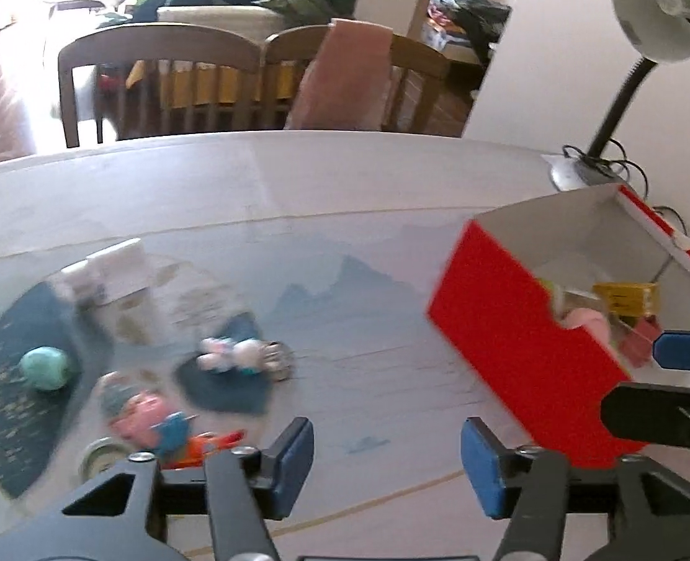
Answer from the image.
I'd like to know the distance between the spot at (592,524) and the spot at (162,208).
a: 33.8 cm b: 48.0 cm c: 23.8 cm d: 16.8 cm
b
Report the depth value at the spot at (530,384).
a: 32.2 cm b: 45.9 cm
a
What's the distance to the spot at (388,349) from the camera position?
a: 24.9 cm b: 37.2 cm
b
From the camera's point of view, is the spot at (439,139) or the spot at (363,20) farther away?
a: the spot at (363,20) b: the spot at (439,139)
a
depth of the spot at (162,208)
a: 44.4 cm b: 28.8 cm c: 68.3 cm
a
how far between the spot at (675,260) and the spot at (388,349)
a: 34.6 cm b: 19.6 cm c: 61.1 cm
a
